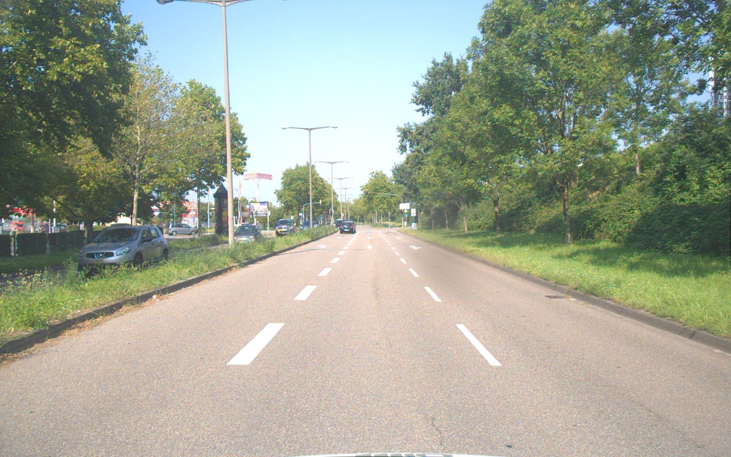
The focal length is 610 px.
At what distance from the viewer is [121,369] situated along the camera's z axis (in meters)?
6.62

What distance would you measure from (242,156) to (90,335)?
154ft

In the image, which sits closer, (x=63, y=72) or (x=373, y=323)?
(x=373, y=323)

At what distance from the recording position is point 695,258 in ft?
58.3

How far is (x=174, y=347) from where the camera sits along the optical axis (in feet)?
25.6

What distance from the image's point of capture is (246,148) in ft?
175

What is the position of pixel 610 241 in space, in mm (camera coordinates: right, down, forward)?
(10375, 681, 26625)

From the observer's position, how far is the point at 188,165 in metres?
50.0

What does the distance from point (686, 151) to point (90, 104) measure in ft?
80.8

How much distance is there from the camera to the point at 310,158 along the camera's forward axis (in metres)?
58.3

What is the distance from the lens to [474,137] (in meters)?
29.1

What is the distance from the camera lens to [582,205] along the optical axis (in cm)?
3698

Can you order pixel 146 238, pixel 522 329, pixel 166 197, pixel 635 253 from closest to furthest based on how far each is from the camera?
pixel 522 329
pixel 635 253
pixel 146 238
pixel 166 197

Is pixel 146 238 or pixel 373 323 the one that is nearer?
pixel 373 323

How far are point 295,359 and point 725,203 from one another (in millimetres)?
17605

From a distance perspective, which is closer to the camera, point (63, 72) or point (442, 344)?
point (442, 344)

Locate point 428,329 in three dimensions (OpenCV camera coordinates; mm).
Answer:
(862, 1510, 9303)

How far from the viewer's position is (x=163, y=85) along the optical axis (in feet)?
121

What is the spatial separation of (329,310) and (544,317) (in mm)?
3872

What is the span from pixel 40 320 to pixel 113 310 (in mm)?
2406

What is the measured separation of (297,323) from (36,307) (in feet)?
13.2

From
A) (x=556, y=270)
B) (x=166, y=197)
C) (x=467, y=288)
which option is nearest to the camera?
(x=467, y=288)

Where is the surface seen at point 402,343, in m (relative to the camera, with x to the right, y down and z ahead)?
(0.41, 1.52, 8.30)
